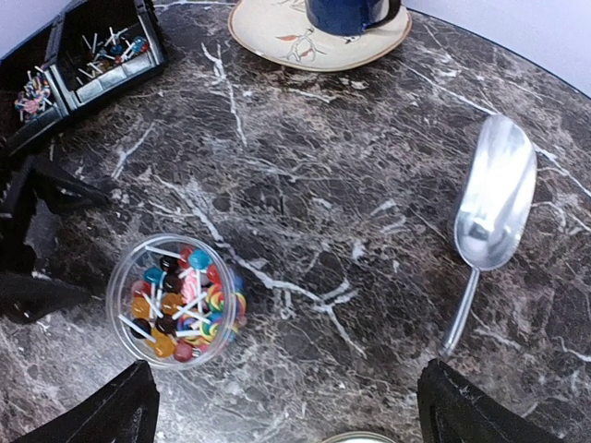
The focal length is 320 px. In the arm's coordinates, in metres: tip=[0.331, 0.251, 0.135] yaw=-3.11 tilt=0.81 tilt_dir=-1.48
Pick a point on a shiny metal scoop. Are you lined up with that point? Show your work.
Shiny metal scoop: at (495, 202)
Where the gripper would land if lowered straight down: (298, 357)
Gap right in the picture ≈ 0.141 m
Gap up in the picture ≈ 0.094 m
Picture right, in the arm's axes = (cos(yaw), sin(yaw)) = (cos(-3.11), sin(-3.11)) = (-1.000, -0.032)
Picture up, in the arm's axes = (-sin(yaw), cos(yaw)) = (0.032, -1.000)
Move = gap right × picture right + gap up × picture up = 0.141 × (-1.000, -0.032) + 0.094 × (0.032, -1.000) = (-0.138, -0.099) m
Goal = tip + move = (0.331, 0.251) + (-0.138, -0.099) = (0.193, 0.152) m
Length of the move = √((-0.138)² + (-0.099)²) = 0.170 m
Lined up (within 0.02 m)? 0.170 ≥ 0.02, so no
